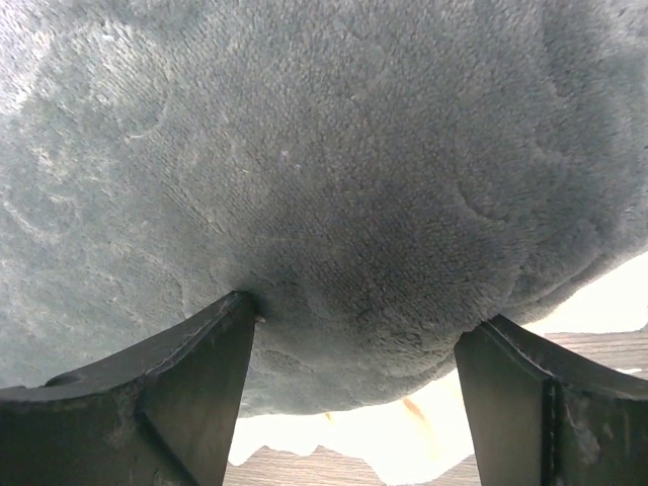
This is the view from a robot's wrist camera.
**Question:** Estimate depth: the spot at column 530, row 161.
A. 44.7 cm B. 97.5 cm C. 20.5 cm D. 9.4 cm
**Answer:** D

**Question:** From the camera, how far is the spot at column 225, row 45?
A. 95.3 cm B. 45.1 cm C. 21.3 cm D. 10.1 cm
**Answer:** D

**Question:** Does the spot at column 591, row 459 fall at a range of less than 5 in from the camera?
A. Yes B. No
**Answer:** A

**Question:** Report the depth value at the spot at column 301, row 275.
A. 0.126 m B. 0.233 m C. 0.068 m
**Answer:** A

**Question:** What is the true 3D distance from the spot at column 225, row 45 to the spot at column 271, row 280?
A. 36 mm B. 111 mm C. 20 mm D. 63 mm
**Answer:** D

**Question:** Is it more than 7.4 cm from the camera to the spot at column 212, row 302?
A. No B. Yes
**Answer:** B

